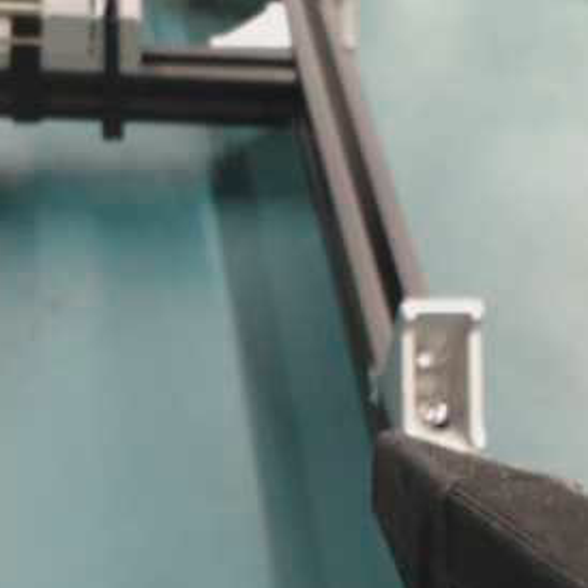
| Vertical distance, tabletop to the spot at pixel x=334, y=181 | 35 millimeters. |
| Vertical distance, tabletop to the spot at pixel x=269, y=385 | 0 millimeters. |
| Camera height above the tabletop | 262 millimeters. |
